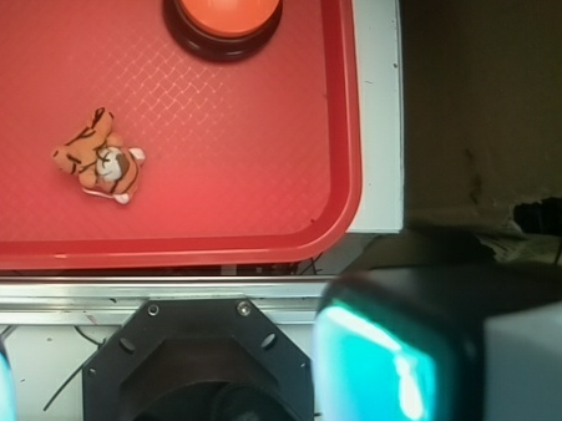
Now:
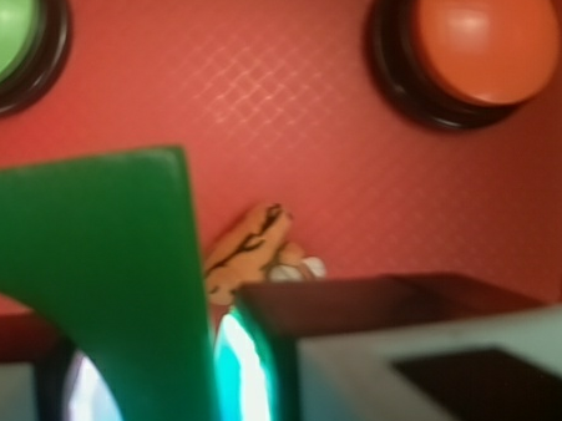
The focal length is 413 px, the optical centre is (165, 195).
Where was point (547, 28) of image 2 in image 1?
out of view
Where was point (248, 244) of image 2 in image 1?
[85, 134]
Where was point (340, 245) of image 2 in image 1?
[156, 141]
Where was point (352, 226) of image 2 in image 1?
[162, 127]
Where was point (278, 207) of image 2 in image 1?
[102, 109]
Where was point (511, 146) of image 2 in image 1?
[268, 68]
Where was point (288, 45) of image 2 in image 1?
[112, 13]
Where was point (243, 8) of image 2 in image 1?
out of view
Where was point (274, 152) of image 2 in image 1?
[107, 81]
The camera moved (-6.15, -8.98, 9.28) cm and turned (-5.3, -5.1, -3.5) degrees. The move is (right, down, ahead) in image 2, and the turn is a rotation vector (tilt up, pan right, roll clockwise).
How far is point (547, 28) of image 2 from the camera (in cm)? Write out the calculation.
In image 1: out of view, so can't triangulate
Estimated depth ≈ 15.3 cm
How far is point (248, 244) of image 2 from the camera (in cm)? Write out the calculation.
In image 1: (85, 134)
Lens distortion: small
Corrected for the turn = (85, 134) rotated by (5.3, 5.1, 3.5) degrees = (127, 92)
Shift in y = 92 - 244 = -152 px
Pixels from centre = 92 - 195 = -103 px
Depth = (focal length · move down - pixels from centre · move ahead) / shift = (413 · (-8.98) - (-103) · 9.28) / (-152) = (-3708.74 - (-955.84)) / (-152) = -2752.9 / (-152) = 18.1 cm
